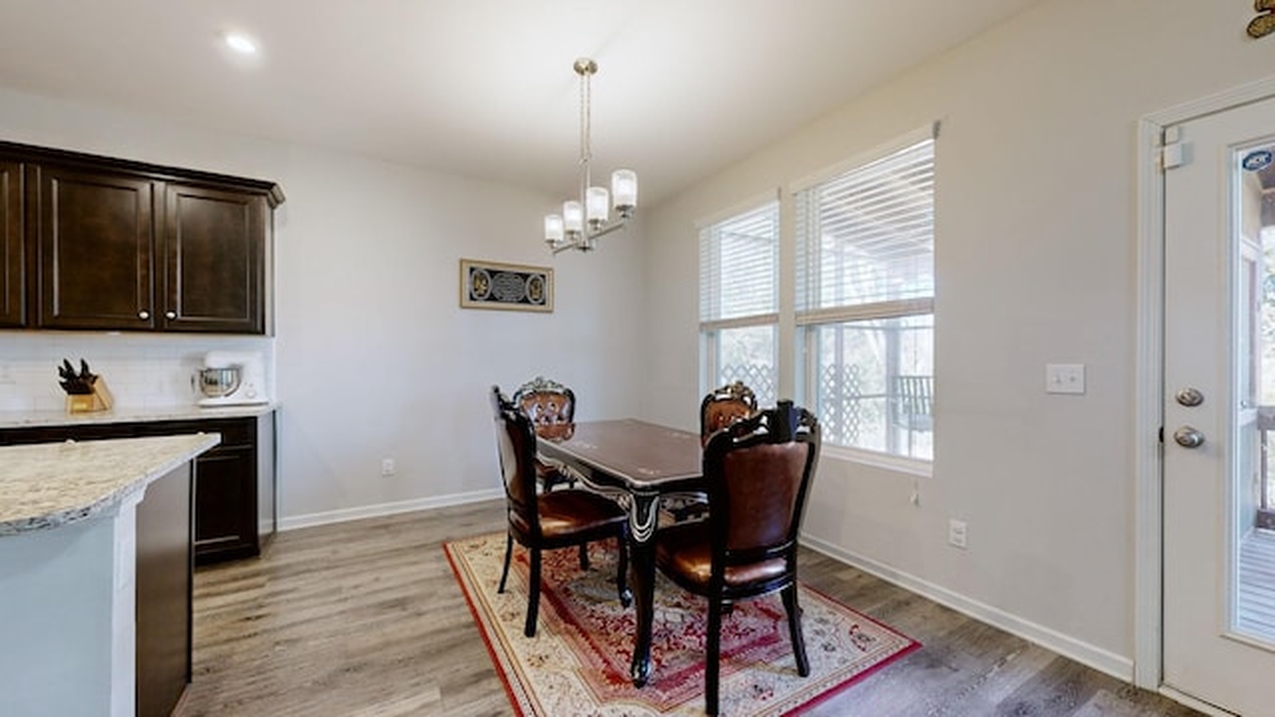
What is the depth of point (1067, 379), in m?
2.033
